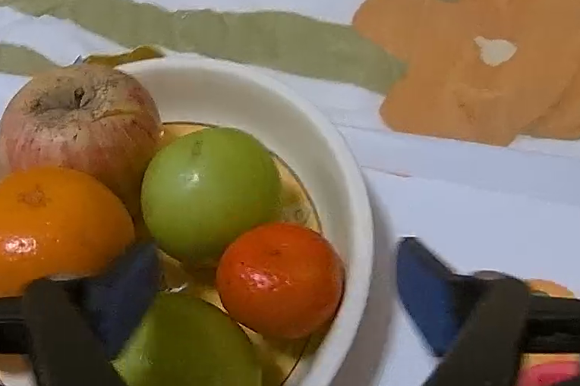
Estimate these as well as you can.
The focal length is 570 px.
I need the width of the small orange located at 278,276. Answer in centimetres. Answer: Approximately 4.0 cm.
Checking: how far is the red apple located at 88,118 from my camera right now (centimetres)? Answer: That's 20.5 cm.
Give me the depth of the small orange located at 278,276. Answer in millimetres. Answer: 167 mm.
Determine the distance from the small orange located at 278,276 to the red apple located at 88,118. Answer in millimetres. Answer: It comes to 93 mm.
